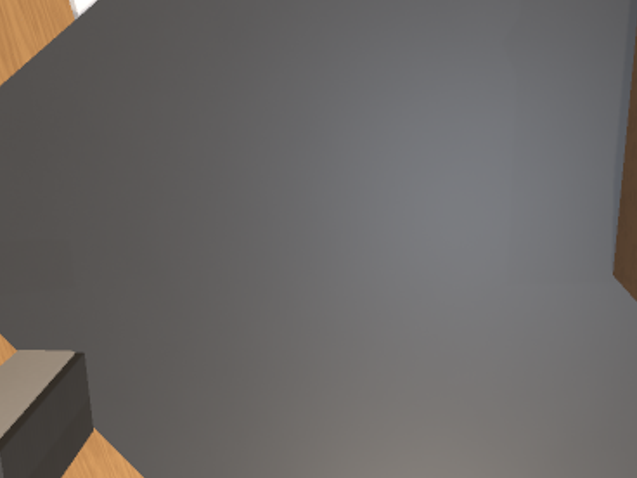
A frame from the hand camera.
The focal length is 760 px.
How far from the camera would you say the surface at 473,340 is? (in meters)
0.229 metres.
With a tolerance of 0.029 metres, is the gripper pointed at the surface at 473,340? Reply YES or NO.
NO.
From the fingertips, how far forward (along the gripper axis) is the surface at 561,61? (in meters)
0.108 metres.
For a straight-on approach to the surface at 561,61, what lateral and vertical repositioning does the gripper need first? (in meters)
Right 0.045 metres, up 0.041 metres.
